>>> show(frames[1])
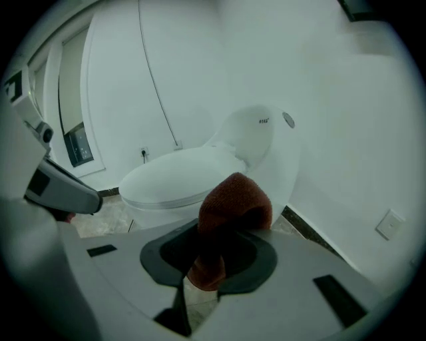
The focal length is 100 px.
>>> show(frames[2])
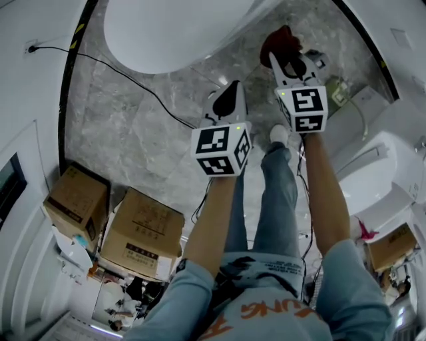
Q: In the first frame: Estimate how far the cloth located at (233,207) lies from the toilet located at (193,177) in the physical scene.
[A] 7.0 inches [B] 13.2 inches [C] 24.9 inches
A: A
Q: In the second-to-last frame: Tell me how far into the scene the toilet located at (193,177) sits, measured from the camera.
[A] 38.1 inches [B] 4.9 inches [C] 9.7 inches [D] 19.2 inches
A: C
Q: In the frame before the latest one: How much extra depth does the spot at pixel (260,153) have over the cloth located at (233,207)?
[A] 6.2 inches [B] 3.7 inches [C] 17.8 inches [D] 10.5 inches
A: A
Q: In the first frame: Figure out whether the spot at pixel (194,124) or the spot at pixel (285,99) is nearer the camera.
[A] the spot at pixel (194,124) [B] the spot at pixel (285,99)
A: B
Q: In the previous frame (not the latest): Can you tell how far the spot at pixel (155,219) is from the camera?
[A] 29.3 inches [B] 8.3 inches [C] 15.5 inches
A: B
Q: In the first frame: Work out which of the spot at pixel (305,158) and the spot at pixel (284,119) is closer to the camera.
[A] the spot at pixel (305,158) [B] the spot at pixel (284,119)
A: B
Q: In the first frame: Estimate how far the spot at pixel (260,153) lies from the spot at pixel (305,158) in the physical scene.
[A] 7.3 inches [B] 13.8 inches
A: B
